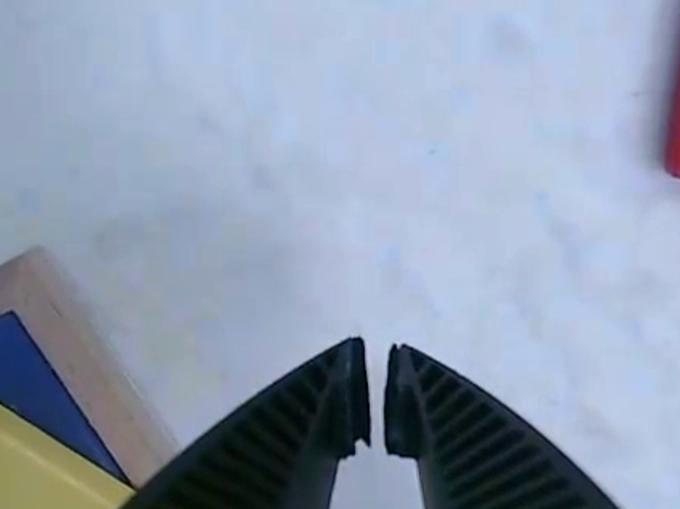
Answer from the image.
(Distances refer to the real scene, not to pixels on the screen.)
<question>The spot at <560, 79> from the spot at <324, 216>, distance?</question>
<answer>Around 5.5 centimetres.</answer>
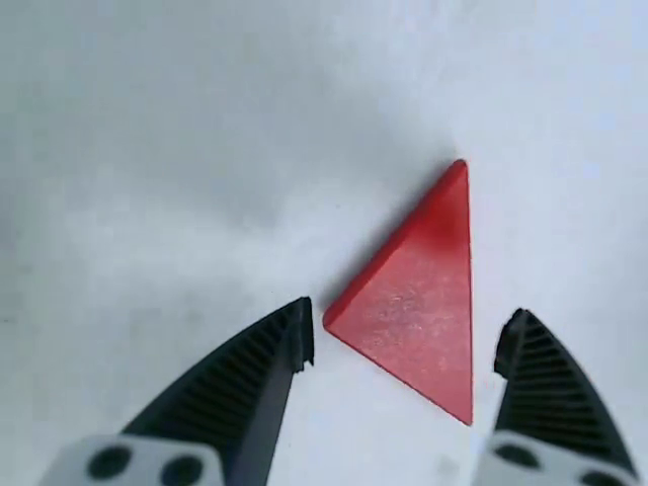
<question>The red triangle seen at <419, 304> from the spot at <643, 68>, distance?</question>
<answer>Around 12.0 centimetres.</answer>
